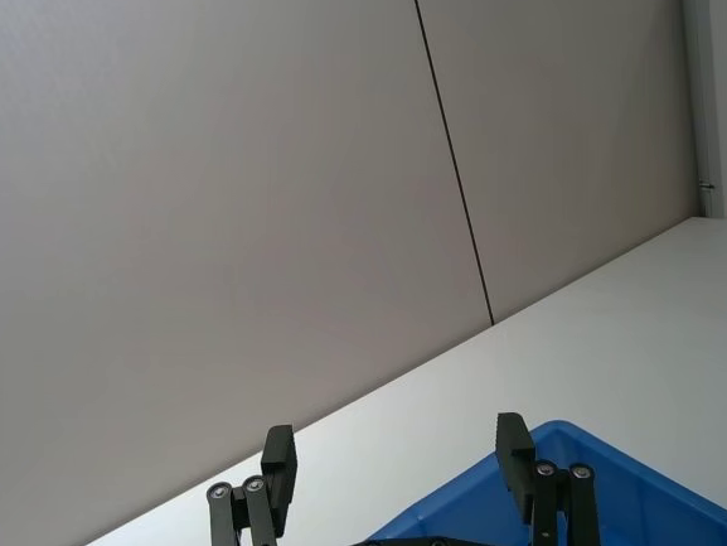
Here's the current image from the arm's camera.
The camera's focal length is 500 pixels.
Input: Relative to the camera, is pixel 650,112 nearer than pixel 434,245?
Output: nope
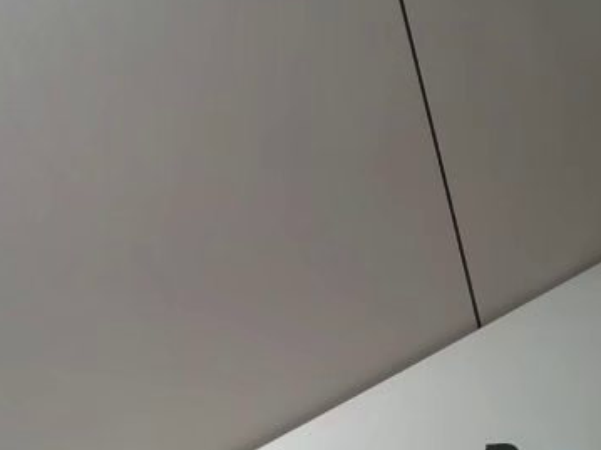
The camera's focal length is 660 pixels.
Input: Relative to the camera, is pixel 506,437 nearer than pixel 506,44?
Output: yep
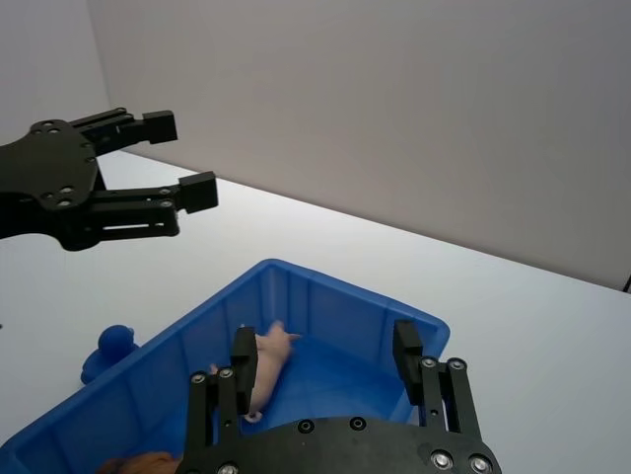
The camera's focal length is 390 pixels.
Input: Relative to the camera, is pixel 585,142 nearer than pixel 102,102?
Output: yep
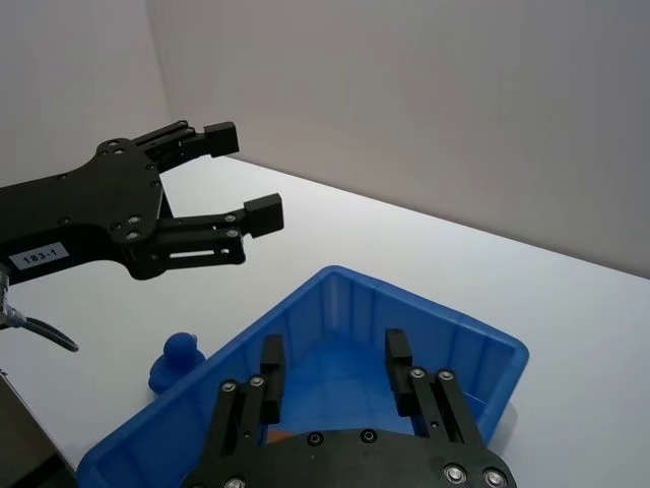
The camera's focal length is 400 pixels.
Input: Relative to the camera, is pixel 304,209 nearer than pixel 461,44?
Output: nope
